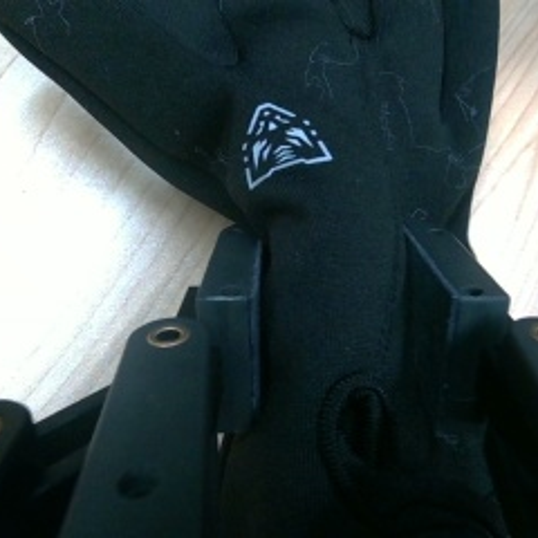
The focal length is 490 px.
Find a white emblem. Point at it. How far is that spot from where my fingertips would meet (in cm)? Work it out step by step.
Where the fingertips would meet: pixel (341, 278), depth: about 11.2 cm
White emblem: pixel (288, 146), depth: about 9.0 cm
Ahead = object depth - fingertip depth = 9.0 - 11.2 = -2.2 cm
Right of the fingertips: about -1.2 cm
Down from the fingertips: about -2.5 cm
Distance = sqrt(ahead^2 + right^2 + down^2) = sqrt((-2.2)^2 + (-1.2)^2 + (-2.5)^2) = 3.5 cm
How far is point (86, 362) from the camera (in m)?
0.10
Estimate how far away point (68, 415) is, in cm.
6.9
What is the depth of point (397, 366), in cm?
8.5
